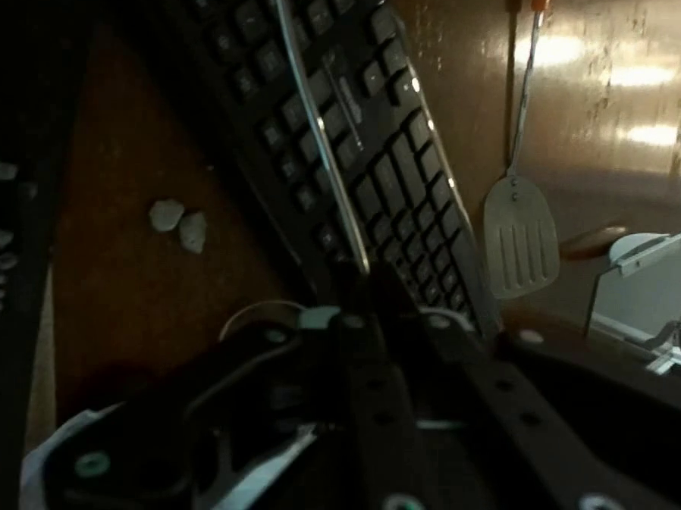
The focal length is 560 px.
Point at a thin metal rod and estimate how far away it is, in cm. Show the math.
Location: (538, 18)
Edges: (511, 175), (540, 11)
Apparent span = sqrt((540 - 511)**2 + (175 - 11)**2) = 167 px
True span ~ 11.6 cm
Distance = focal length * true span / apparent span = 560 * 11.6 / 167 = 38.9 cm
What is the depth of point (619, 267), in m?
0.541
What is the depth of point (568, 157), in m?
0.480
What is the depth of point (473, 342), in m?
0.121
